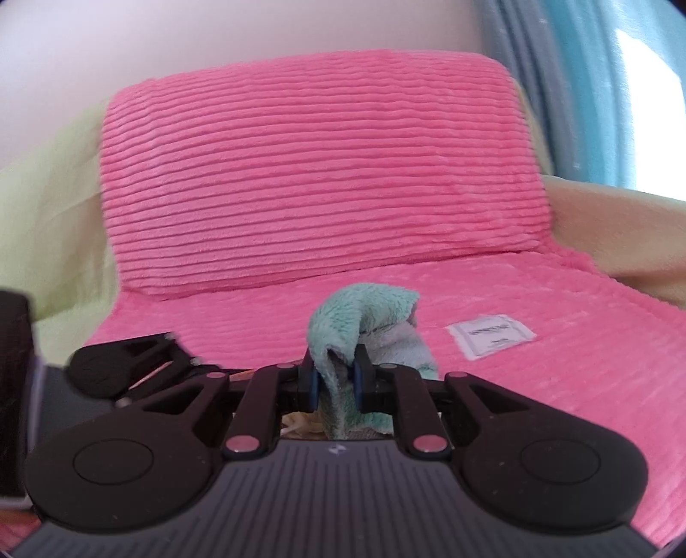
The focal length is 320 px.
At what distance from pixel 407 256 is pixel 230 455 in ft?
1.701

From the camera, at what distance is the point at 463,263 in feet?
1.739

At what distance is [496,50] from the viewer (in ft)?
2.064

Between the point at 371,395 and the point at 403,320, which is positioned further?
the point at 403,320

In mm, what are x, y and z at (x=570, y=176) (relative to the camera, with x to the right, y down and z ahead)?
(534, -231, 565)

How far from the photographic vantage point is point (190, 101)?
0.473 meters

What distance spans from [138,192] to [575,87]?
3.150ft

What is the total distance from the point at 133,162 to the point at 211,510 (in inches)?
24.25

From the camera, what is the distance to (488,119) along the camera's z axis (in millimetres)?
526

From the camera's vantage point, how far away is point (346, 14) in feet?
2.191

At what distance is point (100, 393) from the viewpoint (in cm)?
14.6

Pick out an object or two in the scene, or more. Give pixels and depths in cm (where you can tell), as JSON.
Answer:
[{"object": "jar", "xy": [296, 423]}, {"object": "small white packet", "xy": [490, 339], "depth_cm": 30.8}, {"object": "pink ribbed blanket", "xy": [321, 181], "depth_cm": 50.8}]

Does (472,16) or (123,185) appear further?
(472,16)

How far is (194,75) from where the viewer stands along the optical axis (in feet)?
1.602

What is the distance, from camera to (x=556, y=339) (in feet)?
0.911

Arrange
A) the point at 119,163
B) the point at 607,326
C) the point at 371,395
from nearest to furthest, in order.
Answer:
the point at 371,395
the point at 607,326
the point at 119,163

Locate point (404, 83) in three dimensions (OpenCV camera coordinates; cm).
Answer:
(12.5, -35.6, 50.7)

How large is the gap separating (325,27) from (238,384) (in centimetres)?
91.2
